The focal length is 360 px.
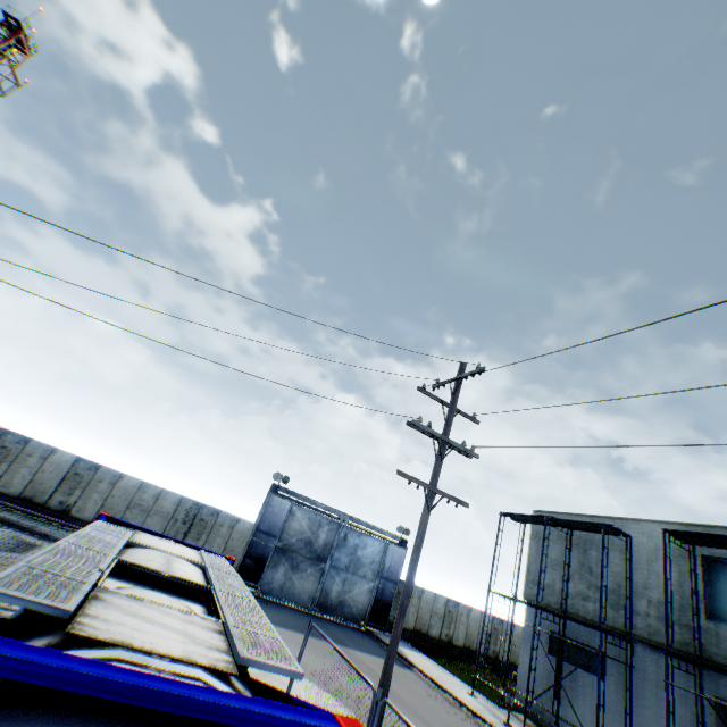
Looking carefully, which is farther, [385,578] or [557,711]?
[385,578]

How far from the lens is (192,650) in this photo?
294 cm

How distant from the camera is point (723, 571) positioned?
48.6 feet

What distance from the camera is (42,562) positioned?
3.55 meters

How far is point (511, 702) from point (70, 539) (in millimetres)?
19531

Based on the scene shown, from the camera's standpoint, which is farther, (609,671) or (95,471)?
(95,471)

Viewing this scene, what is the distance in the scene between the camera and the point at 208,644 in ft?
10.4

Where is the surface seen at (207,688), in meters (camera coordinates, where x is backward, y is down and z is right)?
(-2.36, 2.11, -1.01)

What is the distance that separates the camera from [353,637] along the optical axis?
21.2 m

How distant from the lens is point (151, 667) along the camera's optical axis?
2467 millimetres

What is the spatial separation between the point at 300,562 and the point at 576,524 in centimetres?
1700

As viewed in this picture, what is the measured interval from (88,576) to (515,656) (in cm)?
3744

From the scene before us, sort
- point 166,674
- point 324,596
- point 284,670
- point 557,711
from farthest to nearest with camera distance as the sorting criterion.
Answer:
point 324,596 > point 557,711 > point 284,670 > point 166,674

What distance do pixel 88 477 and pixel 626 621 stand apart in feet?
93.3

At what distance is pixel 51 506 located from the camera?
774 inches

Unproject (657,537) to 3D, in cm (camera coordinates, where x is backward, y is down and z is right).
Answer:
(-1708, 819, 1380)

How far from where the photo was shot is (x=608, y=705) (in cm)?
1578

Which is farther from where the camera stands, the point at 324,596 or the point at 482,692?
the point at 324,596

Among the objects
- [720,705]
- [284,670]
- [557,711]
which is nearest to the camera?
[284,670]

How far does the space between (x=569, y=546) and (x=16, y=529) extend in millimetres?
27205

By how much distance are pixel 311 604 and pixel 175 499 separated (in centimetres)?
1128

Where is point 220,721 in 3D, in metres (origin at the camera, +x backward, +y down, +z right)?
(-2.24, 2.21, -0.88)

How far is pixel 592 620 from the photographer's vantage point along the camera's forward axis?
17672 millimetres
